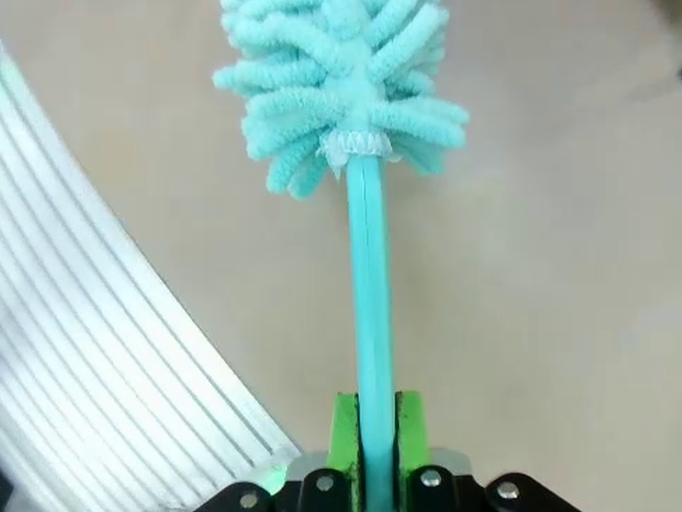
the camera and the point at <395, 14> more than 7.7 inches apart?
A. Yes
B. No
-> B
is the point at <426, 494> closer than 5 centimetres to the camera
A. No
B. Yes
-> A
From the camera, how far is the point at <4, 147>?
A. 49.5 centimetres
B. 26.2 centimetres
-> A
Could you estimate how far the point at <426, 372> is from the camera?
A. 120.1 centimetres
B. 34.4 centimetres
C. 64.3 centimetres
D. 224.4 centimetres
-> B
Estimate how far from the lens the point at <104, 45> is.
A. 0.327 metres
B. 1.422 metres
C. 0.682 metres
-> A
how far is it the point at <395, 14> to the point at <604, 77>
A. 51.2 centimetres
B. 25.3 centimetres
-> B
